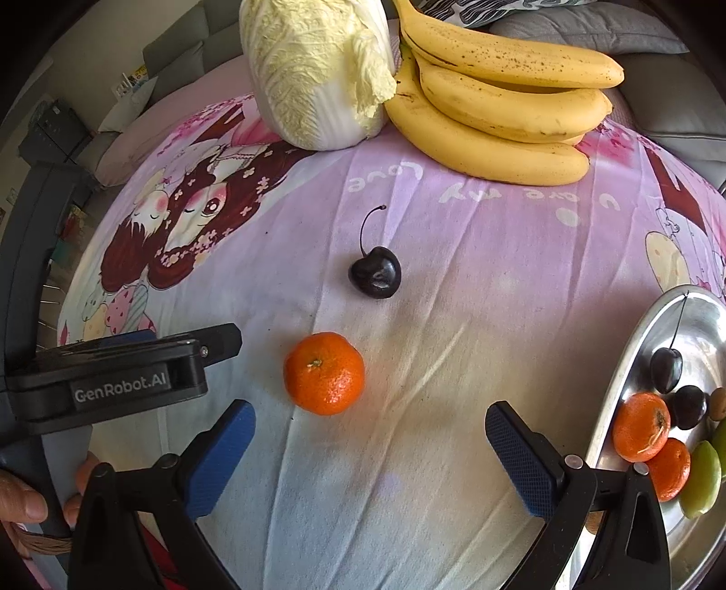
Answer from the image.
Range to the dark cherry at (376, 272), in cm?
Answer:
14 centimeters.
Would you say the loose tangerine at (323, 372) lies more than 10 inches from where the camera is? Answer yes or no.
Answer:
No.
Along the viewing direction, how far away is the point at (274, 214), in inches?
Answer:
8 inches.
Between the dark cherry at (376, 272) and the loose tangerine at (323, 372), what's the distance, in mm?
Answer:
59 millimeters.
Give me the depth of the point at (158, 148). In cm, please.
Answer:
35 centimeters.
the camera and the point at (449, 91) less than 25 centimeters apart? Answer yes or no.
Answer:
Yes.
